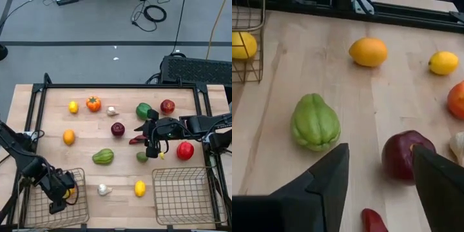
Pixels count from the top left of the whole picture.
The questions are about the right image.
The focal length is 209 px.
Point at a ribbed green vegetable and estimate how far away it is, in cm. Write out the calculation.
Pixel: (314, 121)
Edges: (295, 140), (331, 108)
Apparent size = sqrt((331 - 295)^2 + (140 - 108)^2) = 48 px
True size: about 6.8 cm
Distance = focal length * true size / apparent size = 209 * 6.8 / 48 = 29.6 cm
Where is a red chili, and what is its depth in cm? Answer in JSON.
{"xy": [374, 221], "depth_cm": 26.0}
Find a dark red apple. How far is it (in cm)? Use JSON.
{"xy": [403, 154], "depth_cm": 26.1}
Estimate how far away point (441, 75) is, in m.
0.484
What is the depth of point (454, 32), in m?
0.608
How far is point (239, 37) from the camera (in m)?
0.363
